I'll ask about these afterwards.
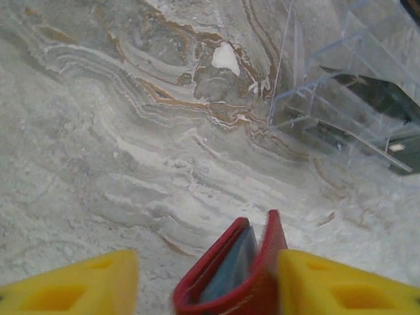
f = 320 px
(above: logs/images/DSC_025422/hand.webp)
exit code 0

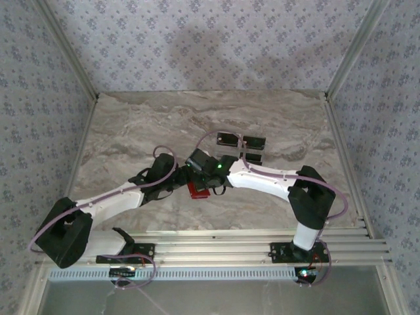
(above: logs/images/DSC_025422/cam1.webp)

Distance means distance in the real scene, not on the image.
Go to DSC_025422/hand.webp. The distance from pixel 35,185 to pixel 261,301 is 100 mm.
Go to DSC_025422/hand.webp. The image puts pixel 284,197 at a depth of 220 mm.
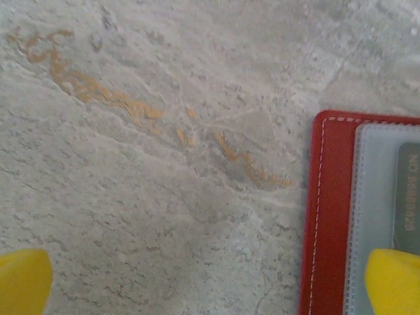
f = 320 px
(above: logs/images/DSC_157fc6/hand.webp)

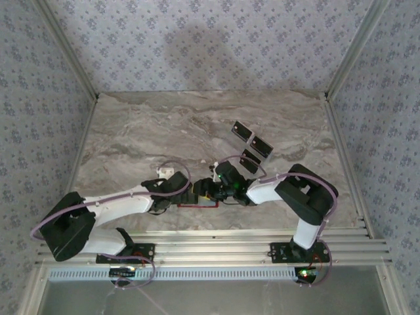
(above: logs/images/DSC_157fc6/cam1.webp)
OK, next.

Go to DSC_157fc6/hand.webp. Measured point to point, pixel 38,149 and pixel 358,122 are 122 mm apart.
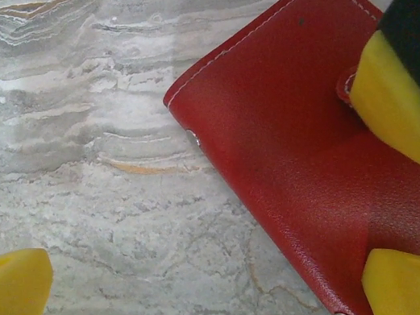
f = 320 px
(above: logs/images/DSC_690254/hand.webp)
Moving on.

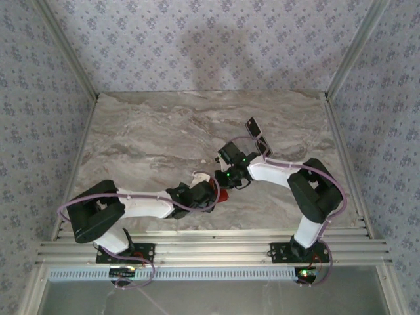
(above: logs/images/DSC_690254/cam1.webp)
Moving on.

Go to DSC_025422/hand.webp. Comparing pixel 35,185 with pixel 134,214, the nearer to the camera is pixel 35,185.
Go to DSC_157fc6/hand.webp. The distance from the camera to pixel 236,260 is 117 mm.
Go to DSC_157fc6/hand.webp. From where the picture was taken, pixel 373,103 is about 117 mm away.
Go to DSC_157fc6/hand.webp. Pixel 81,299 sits 119 mm from the camera.
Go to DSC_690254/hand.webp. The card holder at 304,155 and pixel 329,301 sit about 43 mm from each other.
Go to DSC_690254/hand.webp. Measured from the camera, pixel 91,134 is 115 mm away.
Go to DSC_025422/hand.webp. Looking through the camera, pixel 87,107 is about 141 mm away.
